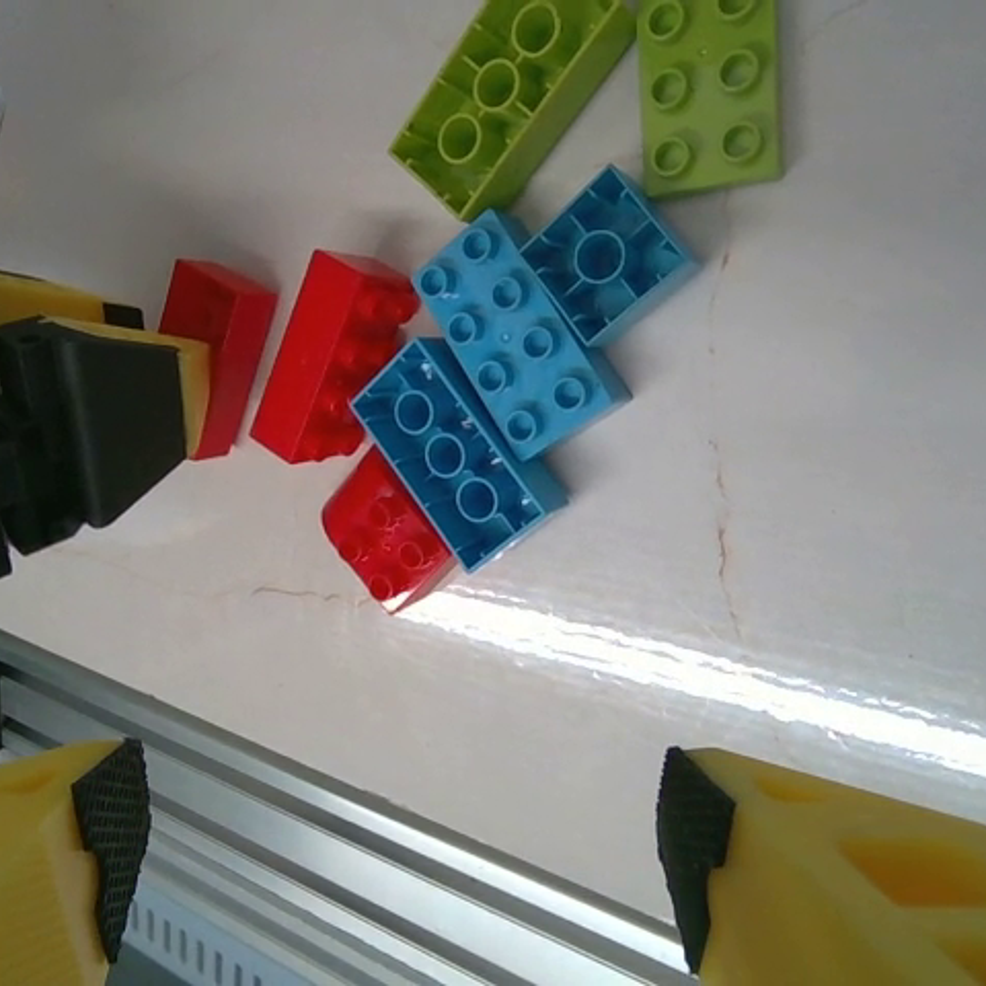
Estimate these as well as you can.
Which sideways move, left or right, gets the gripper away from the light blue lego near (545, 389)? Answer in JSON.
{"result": "left"}
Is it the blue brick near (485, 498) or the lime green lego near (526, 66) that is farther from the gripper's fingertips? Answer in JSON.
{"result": "lime green lego"}
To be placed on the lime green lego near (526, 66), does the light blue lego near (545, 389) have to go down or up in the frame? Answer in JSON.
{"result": "up"}
